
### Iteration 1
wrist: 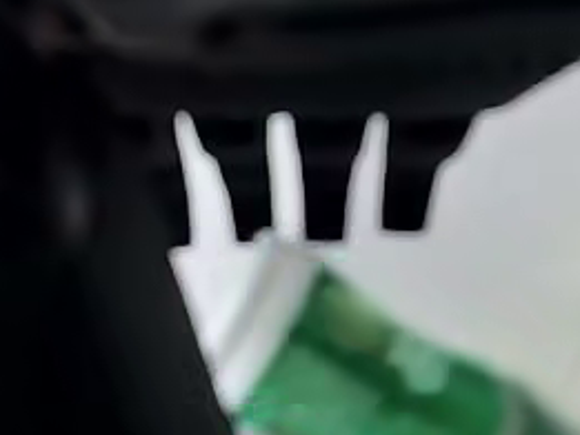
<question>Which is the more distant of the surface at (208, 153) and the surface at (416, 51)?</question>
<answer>The surface at (208, 153) is further.</answer>
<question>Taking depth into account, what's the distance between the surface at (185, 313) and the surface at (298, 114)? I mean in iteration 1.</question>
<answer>About 26 mm apart.</answer>

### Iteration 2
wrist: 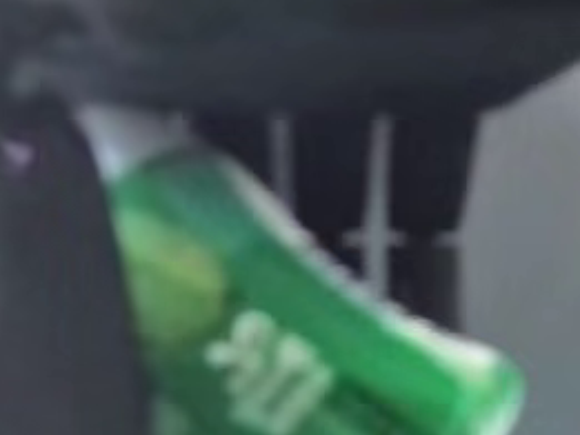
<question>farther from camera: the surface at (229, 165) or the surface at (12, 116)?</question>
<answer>It would be the surface at (229, 165).</answer>
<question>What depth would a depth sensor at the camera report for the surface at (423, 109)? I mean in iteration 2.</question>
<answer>Depth: 72 mm.</answer>
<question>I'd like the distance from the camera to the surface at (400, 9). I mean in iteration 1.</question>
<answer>The depth is 58 mm.</answer>
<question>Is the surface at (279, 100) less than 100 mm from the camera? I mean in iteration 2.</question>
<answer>yes</answer>
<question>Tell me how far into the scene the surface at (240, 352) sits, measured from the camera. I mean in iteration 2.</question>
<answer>It's roughly 81 mm from the lens.</answer>
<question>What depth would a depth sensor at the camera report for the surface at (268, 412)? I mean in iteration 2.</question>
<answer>The camera is 81 mm from the surface at (268, 412).</answer>
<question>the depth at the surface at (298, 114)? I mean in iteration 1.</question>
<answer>77 mm.</answer>
